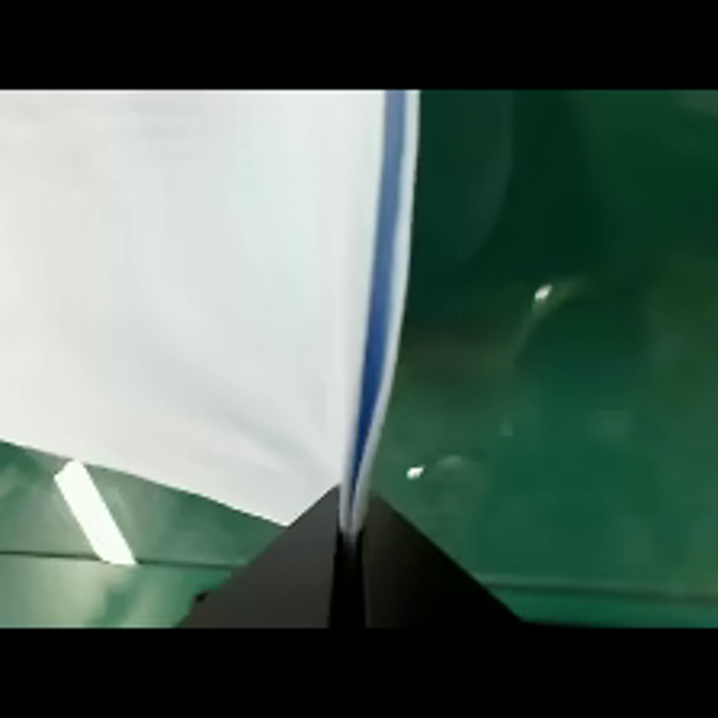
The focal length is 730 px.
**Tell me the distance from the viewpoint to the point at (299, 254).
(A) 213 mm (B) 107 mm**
(A) 213 mm

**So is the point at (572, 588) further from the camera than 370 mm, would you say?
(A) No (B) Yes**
(A) No

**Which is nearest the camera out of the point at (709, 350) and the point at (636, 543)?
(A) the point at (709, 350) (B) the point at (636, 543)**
(A) the point at (709, 350)

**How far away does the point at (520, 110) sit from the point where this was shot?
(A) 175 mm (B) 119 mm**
(A) 175 mm

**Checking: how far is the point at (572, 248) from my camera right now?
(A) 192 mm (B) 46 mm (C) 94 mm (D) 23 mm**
(A) 192 mm

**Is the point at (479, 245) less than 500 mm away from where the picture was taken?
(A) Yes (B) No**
(A) Yes

